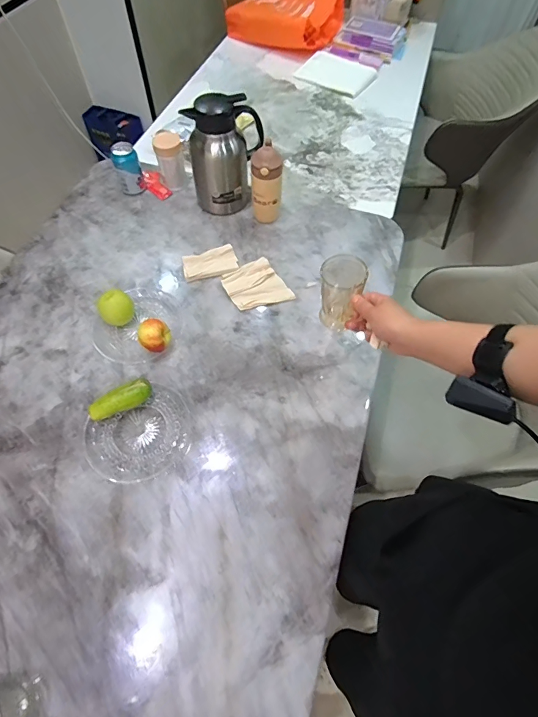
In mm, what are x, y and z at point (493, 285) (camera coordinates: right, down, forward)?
(628, -204, 1080)

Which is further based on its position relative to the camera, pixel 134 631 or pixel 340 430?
pixel 340 430

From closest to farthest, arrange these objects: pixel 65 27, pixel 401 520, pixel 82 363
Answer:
pixel 401 520 → pixel 82 363 → pixel 65 27

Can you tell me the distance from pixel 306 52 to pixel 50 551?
1806 millimetres

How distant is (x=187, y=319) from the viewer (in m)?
0.871

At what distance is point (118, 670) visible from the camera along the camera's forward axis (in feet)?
1.837

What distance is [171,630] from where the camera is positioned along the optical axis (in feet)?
1.912

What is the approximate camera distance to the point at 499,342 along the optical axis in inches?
17.10

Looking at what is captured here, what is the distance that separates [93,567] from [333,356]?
1.906 ft

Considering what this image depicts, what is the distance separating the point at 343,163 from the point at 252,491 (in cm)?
100.5

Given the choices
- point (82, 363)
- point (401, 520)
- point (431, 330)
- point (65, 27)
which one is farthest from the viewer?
point (65, 27)

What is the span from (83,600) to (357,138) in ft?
4.608

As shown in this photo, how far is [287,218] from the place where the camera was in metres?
1.033

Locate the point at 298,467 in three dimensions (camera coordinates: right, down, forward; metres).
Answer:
(0.053, 0.200, 0.708)

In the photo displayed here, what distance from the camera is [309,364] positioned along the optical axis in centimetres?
81.6

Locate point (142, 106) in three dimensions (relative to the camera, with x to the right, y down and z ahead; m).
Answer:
(-0.683, -1.358, 2.081)

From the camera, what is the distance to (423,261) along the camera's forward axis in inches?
86.48

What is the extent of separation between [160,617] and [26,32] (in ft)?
7.782

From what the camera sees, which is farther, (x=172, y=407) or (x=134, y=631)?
(x=172, y=407)

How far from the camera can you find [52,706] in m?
0.540

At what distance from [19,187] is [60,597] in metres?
1.887

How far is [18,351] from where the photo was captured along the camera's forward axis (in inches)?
32.63

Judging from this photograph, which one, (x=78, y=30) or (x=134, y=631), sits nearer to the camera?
(x=134, y=631)
